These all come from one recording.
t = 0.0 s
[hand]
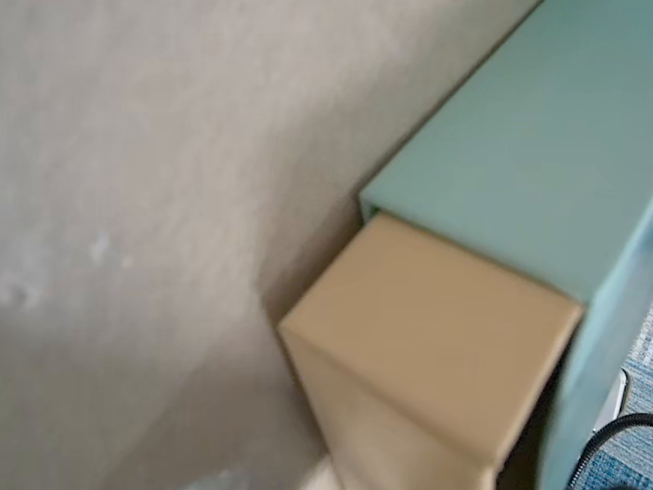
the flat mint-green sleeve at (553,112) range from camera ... 85 millimeters.
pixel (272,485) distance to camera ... 95 millimeters.
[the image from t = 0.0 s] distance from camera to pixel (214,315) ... 69 millimeters.
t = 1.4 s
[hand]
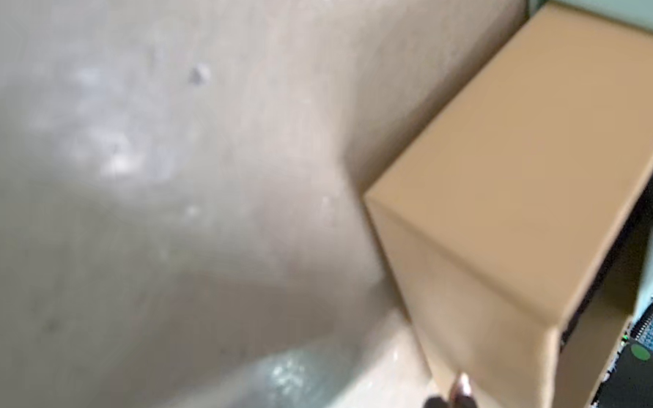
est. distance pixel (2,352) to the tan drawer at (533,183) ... 58 millimeters.
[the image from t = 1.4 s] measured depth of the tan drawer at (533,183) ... 64 millimeters.
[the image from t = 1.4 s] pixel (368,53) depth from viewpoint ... 63 millimeters.
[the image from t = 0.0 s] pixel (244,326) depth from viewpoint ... 74 millimeters.
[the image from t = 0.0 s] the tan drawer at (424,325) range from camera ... 68 millimeters.
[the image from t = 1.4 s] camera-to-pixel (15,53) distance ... 42 millimeters.
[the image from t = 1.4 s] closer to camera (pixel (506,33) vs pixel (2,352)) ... Pixel (2,352).
